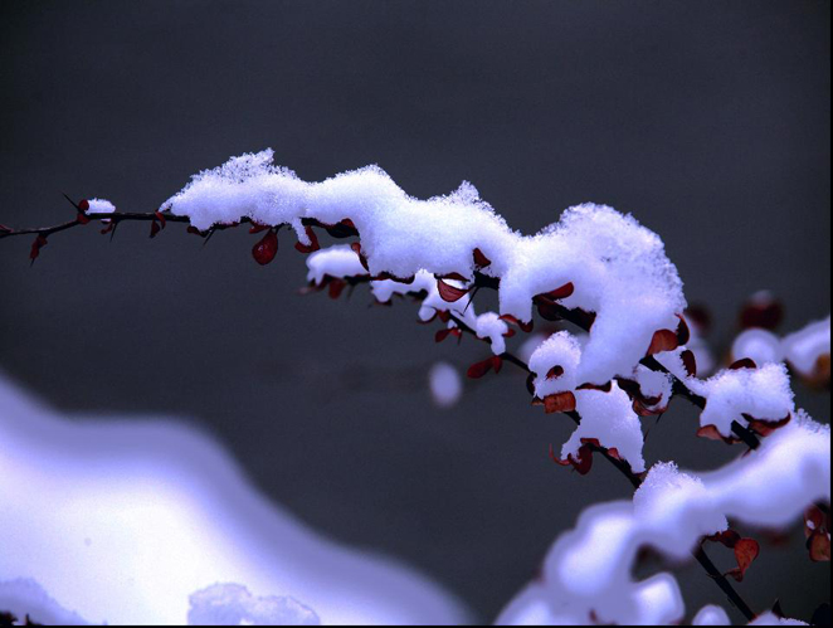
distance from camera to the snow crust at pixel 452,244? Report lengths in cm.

31 centimetres from the camera.

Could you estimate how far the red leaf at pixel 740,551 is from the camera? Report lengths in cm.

The depth is 32 centimetres.

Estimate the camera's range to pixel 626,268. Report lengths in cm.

Estimated at 30 centimetres.

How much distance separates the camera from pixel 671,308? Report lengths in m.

Estimated at 0.29 metres.

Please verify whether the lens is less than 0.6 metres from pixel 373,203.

Yes.

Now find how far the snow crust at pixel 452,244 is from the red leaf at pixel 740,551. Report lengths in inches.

About 6 inches.

